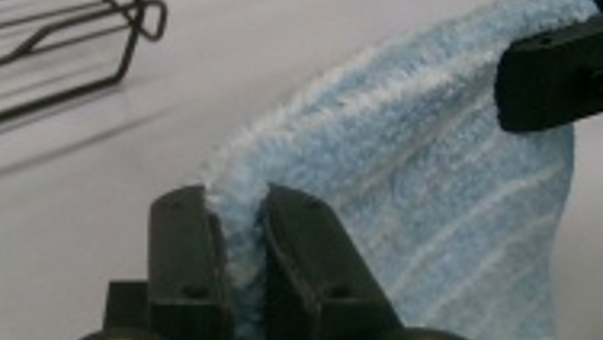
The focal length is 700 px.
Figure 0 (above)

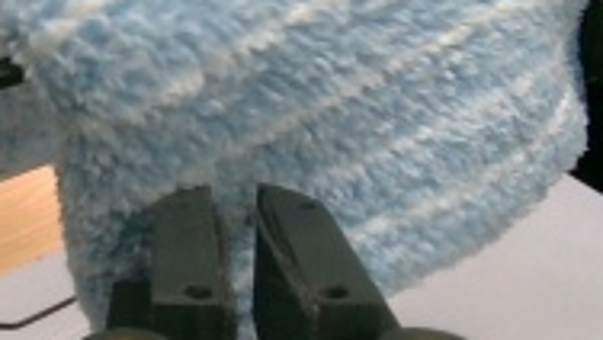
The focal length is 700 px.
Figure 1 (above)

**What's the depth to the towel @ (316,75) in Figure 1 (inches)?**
I'd say 4.6 inches.

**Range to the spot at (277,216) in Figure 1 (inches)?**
3.6 inches from the camera.

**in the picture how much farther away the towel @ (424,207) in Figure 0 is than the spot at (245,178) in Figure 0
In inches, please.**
The towel @ (424,207) in Figure 0 is farther by 2.3 inches.

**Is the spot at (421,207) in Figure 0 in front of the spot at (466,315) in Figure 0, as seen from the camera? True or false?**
true

